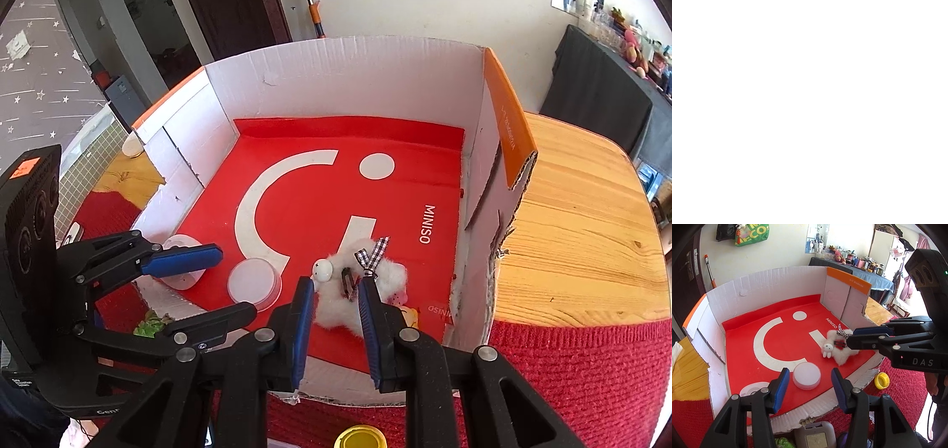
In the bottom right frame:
- I'm about to grab the round white container at (806, 376). How wide is it?
1) 0.7 inches
2) 1.5 inches
- 2
- Is the white cardboard box at (769, 280) farther from the camera than the round white container at (806, 376), or is it the other way around?
1) the white cardboard box
2) the round white container
- 1
